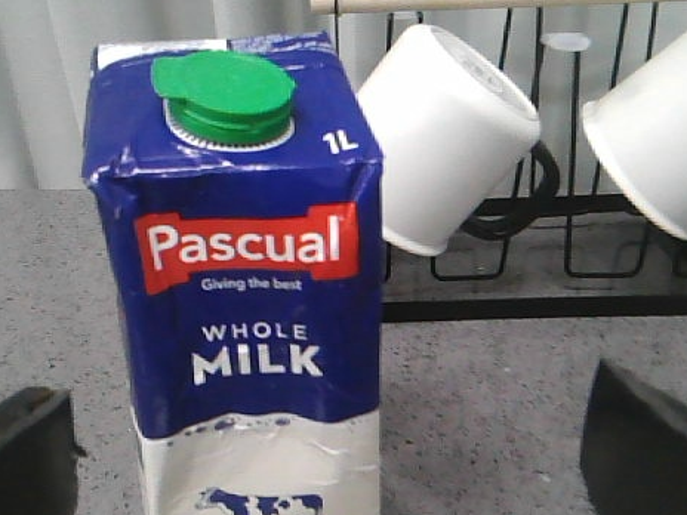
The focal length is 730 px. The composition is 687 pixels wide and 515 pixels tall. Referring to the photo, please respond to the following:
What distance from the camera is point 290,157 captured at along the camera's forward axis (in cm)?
17.7

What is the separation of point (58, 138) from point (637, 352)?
1.495 ft

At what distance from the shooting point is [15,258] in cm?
50.9

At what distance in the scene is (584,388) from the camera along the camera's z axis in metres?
0.39

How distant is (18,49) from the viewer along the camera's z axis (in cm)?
55.5

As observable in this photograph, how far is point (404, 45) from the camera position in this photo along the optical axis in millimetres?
364

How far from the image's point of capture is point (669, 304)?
17.34 inches

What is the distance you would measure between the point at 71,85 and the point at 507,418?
0.39 meters

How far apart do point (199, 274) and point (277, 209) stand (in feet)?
0.09

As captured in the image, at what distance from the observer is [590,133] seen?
396mm

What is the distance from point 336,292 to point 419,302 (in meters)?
0.25

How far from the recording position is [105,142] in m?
0.18

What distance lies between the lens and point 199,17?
0.53 m

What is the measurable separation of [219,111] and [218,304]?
1.97 inches

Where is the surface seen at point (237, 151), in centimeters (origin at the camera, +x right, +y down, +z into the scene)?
(-2.5, -2.5, 17.5)

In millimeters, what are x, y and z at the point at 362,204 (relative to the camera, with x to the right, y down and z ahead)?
(5, -13, 181)

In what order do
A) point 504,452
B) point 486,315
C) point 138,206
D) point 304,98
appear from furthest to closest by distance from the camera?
point 486,315, point 504,452, point 304,98, point 138,206

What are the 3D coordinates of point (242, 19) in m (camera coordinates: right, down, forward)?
(-0.073, -0.170, 0.526)

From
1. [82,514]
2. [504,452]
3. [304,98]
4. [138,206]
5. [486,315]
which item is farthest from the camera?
[486,315]

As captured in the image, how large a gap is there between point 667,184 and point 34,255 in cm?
40.6

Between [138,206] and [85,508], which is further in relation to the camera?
[85,508]

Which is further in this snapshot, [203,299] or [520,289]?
[520,289]

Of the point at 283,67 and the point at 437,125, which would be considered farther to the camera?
the point at 437,125
